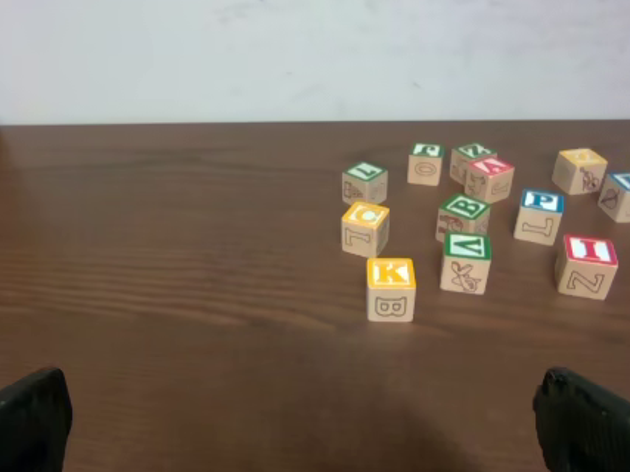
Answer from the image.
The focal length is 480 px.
Prompt: gripper to the green-faced cube @ (365,176): go left or go right? Use a full sentence.
Response: To grasp the green-faced cube @ (365,176), the jaws have to slide right.

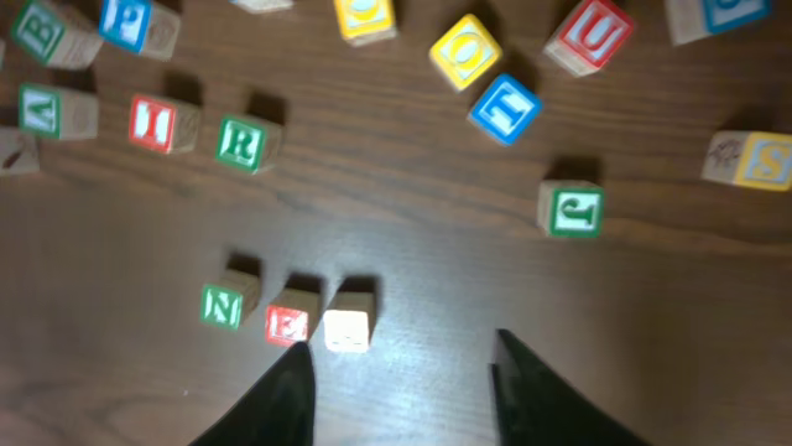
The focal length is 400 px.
Prompt: gripper to the green block @ (40,99): go left or go right? Use a full sentence.
Response: To grasp the green block @ (40,99), the jaws have to slide left.

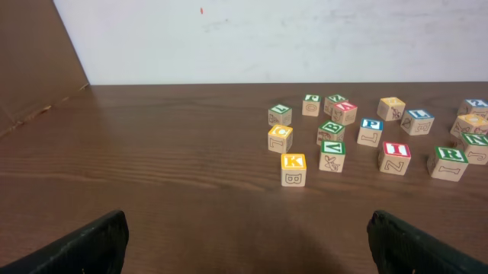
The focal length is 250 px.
Prompt: gripper to the green-faced cube @ (447,160): go left or go right? Use a full sentence.
Response: To grasp the green-faced cube @ (447,160), the jaws have to slide right.

